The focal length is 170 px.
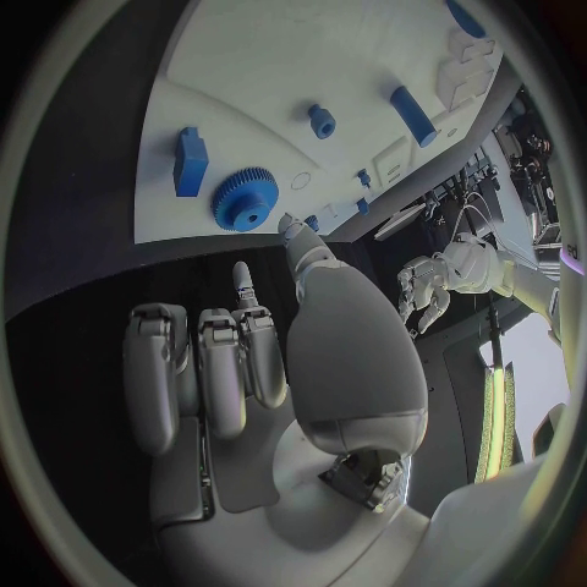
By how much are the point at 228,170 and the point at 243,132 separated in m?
0.029

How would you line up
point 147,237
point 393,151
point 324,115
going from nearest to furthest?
point 324,115
point 147,237
point 393,151

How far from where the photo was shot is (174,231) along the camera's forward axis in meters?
0.133

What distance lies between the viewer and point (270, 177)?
12.8 centimetres

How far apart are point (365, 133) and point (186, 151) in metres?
0.153

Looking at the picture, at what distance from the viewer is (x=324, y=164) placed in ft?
0.477

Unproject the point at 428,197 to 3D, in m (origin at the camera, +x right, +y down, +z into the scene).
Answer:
(1.221, -0.669, 1.030)

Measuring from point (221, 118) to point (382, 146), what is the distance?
186 mm

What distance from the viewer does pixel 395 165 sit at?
0.193 metres

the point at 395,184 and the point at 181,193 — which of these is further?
the point at 395,184

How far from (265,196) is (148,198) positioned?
97mm

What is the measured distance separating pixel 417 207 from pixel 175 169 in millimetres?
1709

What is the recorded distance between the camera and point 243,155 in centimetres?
10.3

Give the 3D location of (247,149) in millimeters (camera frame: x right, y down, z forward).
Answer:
(-29, -83, 100)

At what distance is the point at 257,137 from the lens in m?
0.094

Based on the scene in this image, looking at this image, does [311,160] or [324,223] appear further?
[324,223]

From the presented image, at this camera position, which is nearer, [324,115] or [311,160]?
[324,115]

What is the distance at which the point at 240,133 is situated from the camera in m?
0.085

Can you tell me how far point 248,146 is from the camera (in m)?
0.097

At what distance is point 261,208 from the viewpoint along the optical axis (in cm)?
13.6

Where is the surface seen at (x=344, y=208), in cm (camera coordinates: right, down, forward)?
(11.0, -13.4, 29.8)

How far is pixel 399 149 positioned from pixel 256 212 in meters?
0.199

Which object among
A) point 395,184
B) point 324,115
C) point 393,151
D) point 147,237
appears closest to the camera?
point 324,115
